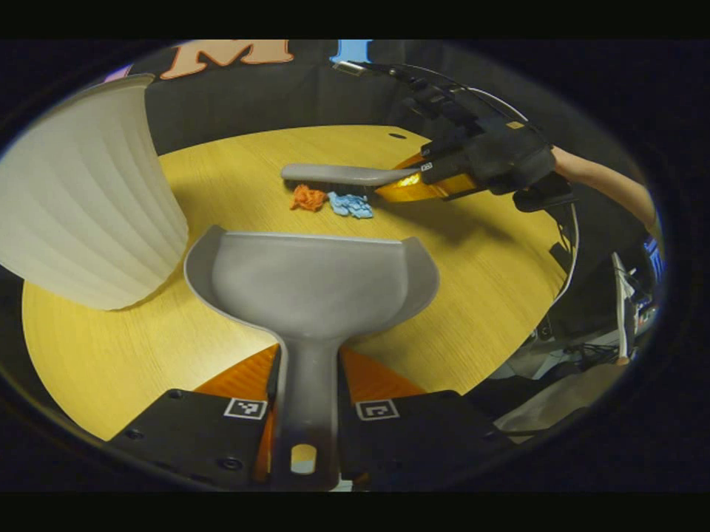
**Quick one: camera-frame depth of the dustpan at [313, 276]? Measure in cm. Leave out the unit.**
19.3

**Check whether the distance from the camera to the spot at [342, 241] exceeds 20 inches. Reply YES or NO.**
NO

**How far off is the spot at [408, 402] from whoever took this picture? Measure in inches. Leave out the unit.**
2.8

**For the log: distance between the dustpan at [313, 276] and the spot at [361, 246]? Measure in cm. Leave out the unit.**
5.9

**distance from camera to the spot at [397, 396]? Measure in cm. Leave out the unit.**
8.4

